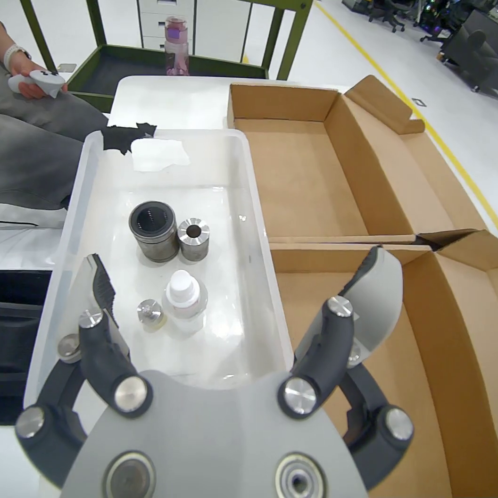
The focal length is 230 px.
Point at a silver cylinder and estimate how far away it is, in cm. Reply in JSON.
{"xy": [152, 223], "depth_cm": 28.4}
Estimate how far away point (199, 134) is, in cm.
28.4
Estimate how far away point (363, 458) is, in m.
0.056
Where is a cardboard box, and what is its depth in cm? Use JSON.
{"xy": [450, 363], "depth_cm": 23.3}
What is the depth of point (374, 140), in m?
0.361
